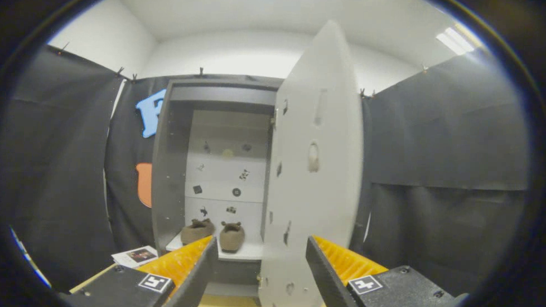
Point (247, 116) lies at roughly 0.814 meters from the camera.
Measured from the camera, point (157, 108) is 0.915 meters away.
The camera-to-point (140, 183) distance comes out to 0.837 meters.
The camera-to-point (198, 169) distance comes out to 0.736 meters.
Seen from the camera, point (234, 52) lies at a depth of 1.176 meters.
